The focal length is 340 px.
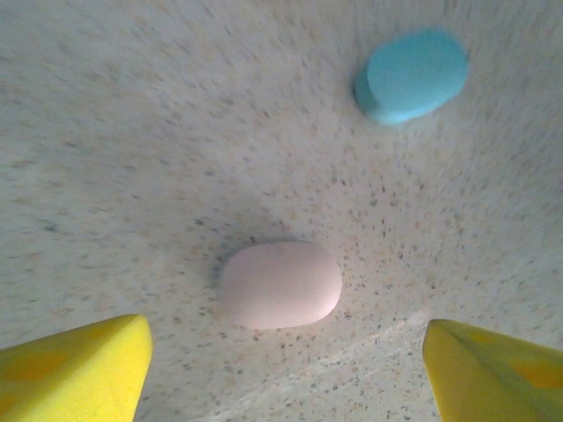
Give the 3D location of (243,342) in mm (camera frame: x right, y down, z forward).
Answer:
(-20, 70, 181)

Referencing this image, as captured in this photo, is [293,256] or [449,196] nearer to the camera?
[293,256]

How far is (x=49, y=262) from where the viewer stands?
0.553 feet

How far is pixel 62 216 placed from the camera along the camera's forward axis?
6.70 inches

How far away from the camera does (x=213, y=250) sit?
0.593ft

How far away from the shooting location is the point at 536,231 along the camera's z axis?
0.211 m

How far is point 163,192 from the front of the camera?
17.8 centimetres

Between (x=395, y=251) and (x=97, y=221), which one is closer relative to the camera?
(x=97, y=221)

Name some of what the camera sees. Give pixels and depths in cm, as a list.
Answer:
- closed pink charging case (280,284): 16.7 cm

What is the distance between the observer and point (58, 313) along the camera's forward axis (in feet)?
0.552

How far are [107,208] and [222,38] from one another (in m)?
0.109

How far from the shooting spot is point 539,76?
0.707 ft

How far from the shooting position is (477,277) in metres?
0.203

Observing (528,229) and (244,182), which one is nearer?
(244,182)

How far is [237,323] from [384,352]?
8.5 centimetres

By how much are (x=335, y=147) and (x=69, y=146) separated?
0.139 meters

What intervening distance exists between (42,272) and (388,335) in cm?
18.5

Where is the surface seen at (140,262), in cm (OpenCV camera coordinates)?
(-7.2, 2.7, 17.5)
